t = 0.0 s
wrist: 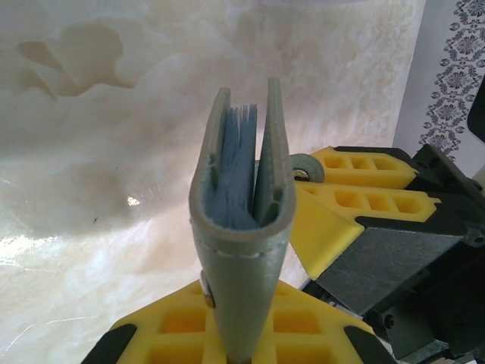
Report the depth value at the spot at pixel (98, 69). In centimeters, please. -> 12.6 centimeters
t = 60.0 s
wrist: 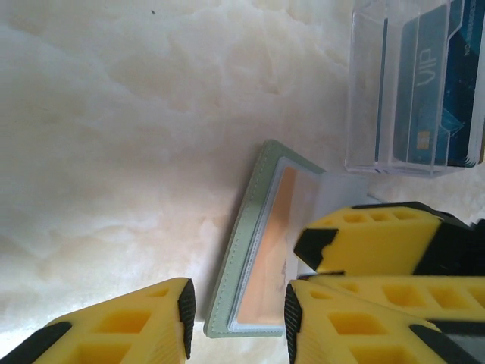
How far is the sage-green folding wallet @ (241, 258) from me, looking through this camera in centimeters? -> 15.6 centimeters
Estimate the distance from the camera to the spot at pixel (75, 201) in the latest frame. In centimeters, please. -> 11.4 centimeters
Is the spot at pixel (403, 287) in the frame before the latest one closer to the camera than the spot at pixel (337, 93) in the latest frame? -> Yes
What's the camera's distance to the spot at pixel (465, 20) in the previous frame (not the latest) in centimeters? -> 51.8 centimeters
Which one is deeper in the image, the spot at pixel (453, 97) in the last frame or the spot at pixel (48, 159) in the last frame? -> The spot at pixel (453, 97) in the last frame
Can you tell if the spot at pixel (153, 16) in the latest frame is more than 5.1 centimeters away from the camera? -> Yes
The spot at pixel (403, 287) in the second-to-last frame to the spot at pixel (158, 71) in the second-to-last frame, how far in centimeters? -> 15.4 centimeters
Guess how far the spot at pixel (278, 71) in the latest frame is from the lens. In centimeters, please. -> 16.3 centimeters
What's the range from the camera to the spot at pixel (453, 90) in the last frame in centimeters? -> 16.1 centimeters
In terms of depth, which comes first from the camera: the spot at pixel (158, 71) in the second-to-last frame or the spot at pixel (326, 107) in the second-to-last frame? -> The spot at pixel (158, 71) in the second-to-last frame
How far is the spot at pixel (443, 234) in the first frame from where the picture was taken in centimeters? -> 10.5 centimeters
